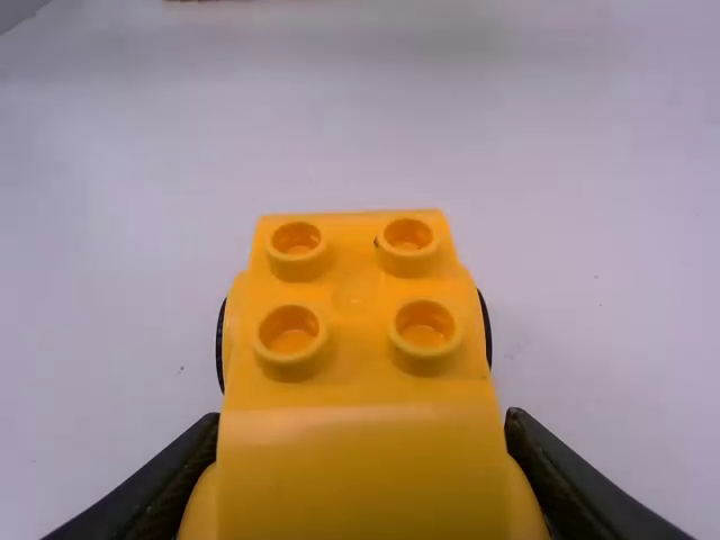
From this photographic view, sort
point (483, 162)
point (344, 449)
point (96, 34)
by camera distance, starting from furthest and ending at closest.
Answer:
point (96, 34), point (483, 162), point (344, 449)

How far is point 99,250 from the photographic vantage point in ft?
0.515

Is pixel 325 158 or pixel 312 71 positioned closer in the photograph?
pixel 325 158

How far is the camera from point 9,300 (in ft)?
0.465

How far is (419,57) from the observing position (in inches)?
10.33

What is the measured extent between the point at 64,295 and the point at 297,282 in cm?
11.5

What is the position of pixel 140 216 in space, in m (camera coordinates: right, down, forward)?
(-0.085, -0.023, 0.169)

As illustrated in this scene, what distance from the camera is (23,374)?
4.85 inches

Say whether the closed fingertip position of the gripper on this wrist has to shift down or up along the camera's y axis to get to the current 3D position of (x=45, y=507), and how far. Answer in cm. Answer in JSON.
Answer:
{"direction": "down", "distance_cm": 1.8}

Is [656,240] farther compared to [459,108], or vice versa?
[459,108]

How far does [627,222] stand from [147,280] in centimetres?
16.9

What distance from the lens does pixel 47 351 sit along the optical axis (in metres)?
0.128

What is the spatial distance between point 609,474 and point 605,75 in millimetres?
222

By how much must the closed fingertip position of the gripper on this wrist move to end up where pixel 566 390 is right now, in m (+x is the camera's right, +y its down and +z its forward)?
(0.053, -0.004, 0.020)

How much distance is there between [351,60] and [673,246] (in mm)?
199

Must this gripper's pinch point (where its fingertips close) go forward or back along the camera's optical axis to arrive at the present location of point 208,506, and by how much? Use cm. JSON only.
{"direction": "back", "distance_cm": 3.4}

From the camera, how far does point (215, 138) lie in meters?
0.207

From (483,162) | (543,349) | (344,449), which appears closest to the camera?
(344,449)

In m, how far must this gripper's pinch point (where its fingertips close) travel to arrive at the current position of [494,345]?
0.050

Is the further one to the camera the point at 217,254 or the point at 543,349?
the point at 217,254

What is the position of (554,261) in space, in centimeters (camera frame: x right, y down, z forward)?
(6.4, -0.5, 14.7)

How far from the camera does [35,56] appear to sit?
0.281 meters

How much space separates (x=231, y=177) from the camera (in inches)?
7.28

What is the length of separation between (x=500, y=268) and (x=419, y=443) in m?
0.103

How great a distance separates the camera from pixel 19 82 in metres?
0.255

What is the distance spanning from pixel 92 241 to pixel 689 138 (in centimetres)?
25.2

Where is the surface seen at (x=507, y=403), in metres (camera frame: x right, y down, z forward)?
(0.038, 0.033, 0.114)
